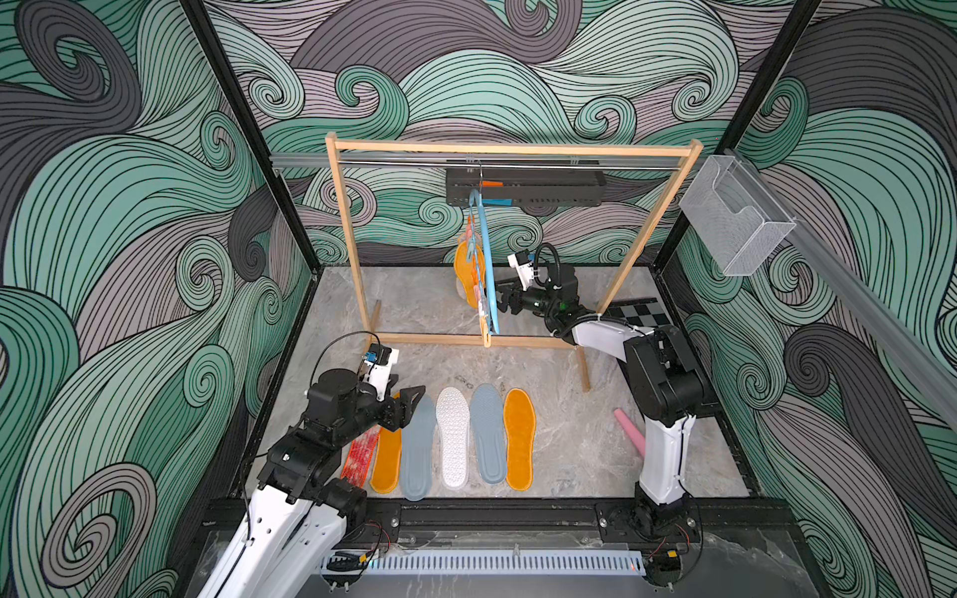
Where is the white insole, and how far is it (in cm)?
(453, 414), 89.7 cm
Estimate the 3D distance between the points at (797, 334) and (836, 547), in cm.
39.8
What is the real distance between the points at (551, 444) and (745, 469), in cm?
46.7
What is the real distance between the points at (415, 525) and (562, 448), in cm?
36.7
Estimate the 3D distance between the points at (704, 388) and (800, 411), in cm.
40.1
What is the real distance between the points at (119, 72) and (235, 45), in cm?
26.8
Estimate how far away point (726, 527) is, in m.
0.759
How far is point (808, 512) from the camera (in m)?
0.734
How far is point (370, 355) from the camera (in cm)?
60.2
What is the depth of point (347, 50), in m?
0.793
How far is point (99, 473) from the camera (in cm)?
55.4
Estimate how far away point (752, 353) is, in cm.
87.8
